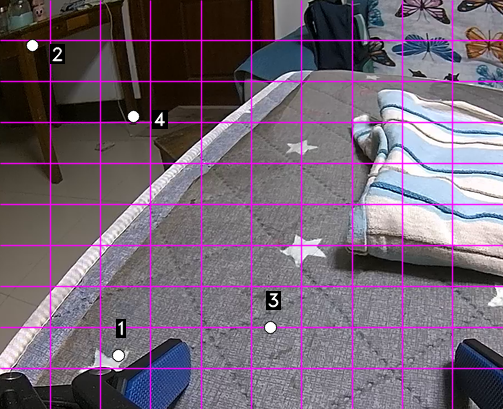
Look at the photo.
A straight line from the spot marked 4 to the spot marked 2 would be 91.9 cm long.
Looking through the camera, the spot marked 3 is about 17.3 cm away.
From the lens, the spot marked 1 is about 16.9 cm away.
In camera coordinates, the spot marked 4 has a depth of 249.2 cm.
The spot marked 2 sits 164.7 cm from the camera.
